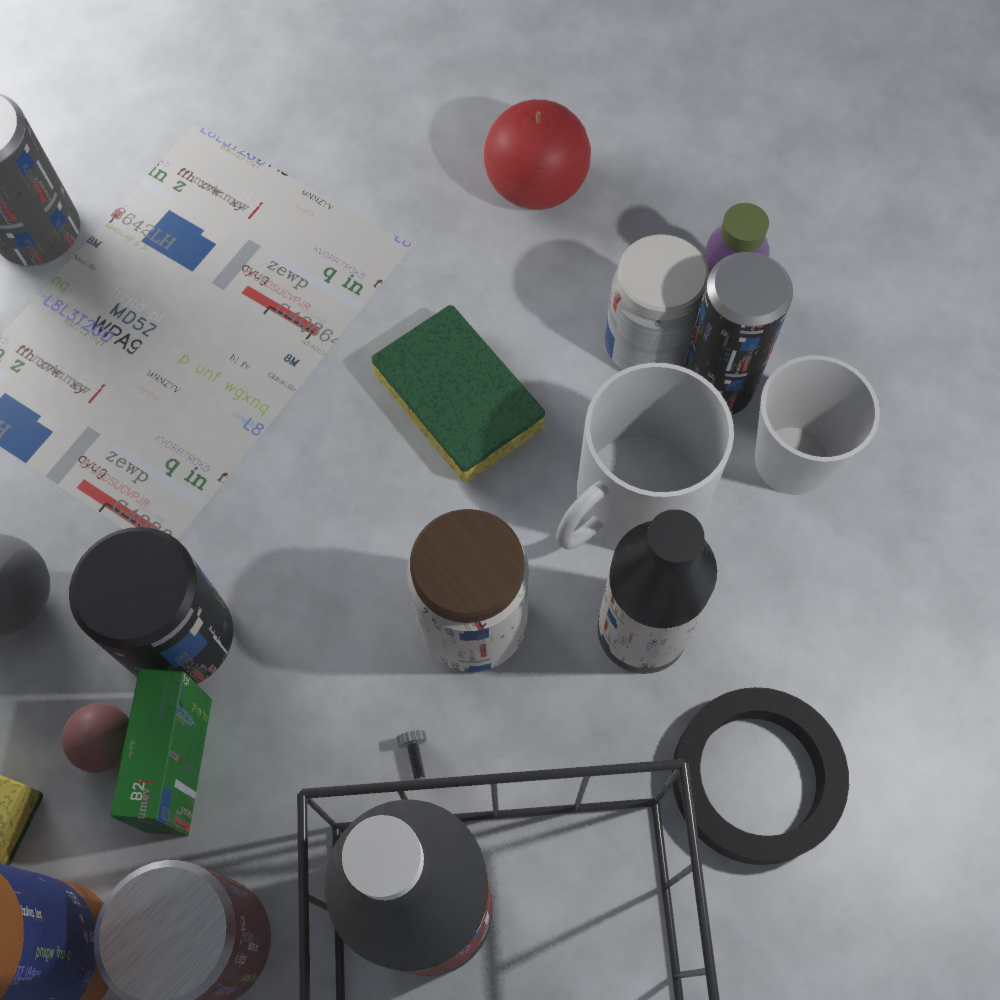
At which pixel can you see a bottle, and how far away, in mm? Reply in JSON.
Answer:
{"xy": [656, 592], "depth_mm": 669}

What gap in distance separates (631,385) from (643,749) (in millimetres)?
232

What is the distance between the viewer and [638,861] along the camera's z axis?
0.751m

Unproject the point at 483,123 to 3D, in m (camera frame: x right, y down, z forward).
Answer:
(-0.013, -0.297, 0.964)

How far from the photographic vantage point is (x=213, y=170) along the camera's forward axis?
94.9 centimetres

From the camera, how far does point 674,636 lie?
0.718 m

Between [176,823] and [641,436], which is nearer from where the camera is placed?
[176,823]

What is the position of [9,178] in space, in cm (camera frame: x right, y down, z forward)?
(-33.2, -21.8, 82.7)

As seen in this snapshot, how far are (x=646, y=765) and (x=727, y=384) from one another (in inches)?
11.48

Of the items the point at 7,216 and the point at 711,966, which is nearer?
the point at 711,966

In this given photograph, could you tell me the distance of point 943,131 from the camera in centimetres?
95.8

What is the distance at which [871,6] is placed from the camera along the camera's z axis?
1.006m

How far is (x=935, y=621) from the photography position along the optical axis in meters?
0.807

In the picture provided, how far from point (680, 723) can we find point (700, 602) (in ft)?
0.437

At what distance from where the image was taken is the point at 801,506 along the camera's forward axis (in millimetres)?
839

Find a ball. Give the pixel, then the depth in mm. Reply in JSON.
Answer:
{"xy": [95, 737], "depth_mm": 741}

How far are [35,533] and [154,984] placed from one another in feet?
1.115

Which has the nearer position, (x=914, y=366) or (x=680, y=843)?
(x=680, y=843)

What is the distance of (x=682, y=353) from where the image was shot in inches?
33.47
